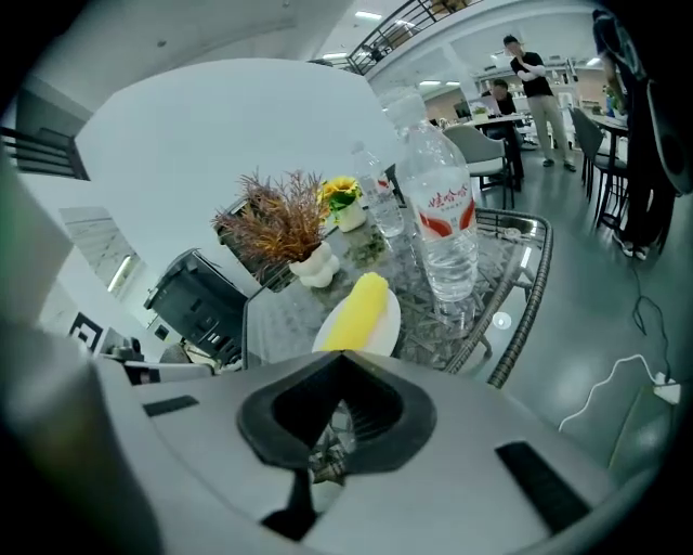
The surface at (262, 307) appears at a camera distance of 18.9in.
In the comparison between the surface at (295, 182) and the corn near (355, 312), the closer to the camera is the corn near (355, 312).
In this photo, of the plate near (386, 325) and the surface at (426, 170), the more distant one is the plate near (386, 325).
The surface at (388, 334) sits 8.2in from the camera.
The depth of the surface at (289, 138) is 56.3in.
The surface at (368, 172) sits 11.9in from the camera.
